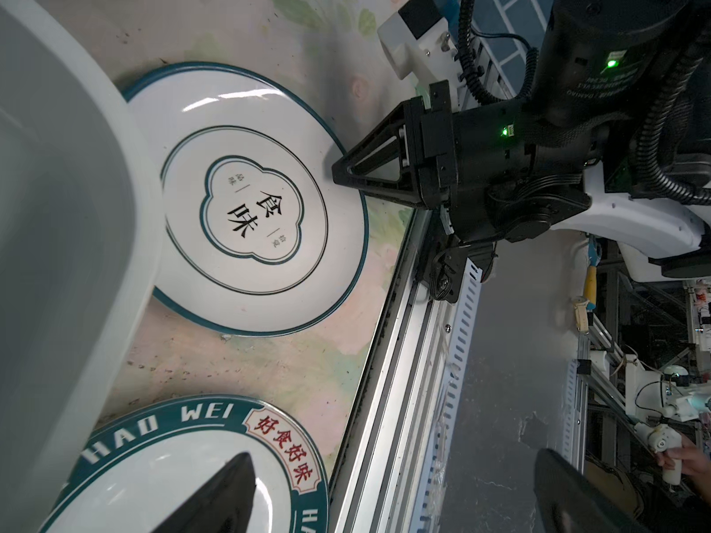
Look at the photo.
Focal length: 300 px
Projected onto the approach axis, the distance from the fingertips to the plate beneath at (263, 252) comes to 15.8 centimeters.
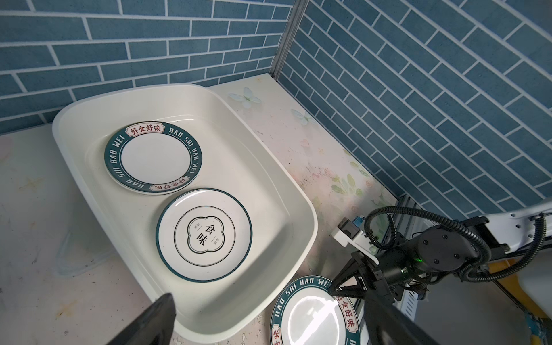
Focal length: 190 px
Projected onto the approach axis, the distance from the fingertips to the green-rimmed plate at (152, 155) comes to 35.0 centimeters.
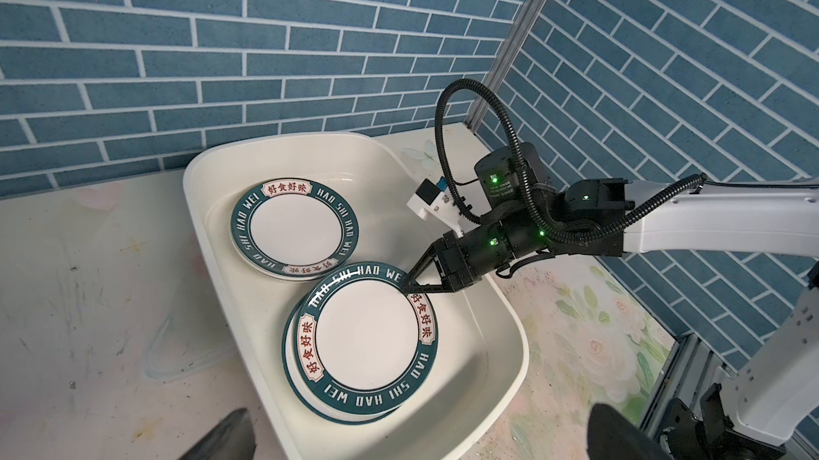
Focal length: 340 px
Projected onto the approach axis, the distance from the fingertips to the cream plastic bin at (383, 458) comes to 17.2 centimeters.
